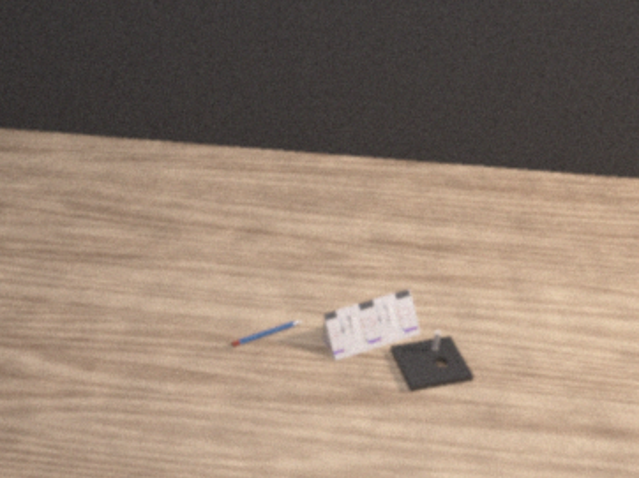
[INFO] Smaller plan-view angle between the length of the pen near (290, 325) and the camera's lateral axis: 29 deg
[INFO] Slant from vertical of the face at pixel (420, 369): 90 deg
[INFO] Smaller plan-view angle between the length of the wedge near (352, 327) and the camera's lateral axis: 26 deg
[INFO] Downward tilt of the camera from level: 37 deg
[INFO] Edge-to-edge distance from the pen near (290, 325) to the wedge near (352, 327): 1.7 in
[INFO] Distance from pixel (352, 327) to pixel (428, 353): 4.3 in
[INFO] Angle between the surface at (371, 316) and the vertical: 39 deg
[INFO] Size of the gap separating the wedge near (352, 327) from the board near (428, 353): 0.5 in
